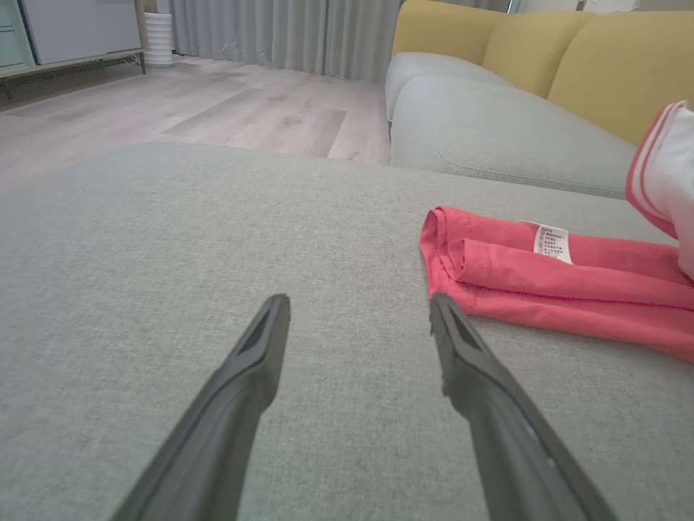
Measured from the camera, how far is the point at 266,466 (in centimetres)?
13.8

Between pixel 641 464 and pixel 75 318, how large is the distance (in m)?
0.285

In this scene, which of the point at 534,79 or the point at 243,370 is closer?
the point at 243,370

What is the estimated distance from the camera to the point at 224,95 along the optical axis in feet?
7.419

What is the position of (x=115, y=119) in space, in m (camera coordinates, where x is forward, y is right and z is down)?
(1.639, -1.054, -0.641)

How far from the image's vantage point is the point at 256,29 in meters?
3.266

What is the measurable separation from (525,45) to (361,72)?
192.1 centimetres

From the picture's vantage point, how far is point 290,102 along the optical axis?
7.506 ft

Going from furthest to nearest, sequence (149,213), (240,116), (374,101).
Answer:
(374,101), (240,116), (149,213)

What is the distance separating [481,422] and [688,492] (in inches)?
6.05

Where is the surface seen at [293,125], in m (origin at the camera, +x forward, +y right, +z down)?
(1.880, -0.279, -0.701)

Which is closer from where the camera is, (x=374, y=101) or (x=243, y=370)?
(x=243, y=370)

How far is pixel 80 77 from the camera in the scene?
2.277m

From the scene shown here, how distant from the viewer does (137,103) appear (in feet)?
6.177

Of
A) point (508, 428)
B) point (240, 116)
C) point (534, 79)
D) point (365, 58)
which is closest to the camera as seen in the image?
point (508, 428)

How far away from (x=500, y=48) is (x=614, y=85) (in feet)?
4.227

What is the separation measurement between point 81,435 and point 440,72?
1.686 metres

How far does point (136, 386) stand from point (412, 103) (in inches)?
44.37

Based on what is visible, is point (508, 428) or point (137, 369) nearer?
point (508, 428)

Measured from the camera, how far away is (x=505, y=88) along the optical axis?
1239 mm

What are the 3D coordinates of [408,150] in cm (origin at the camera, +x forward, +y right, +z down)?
(88.2, 15.3, -27.0)

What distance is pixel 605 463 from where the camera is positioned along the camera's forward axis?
0.146 m

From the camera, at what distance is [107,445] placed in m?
0.138
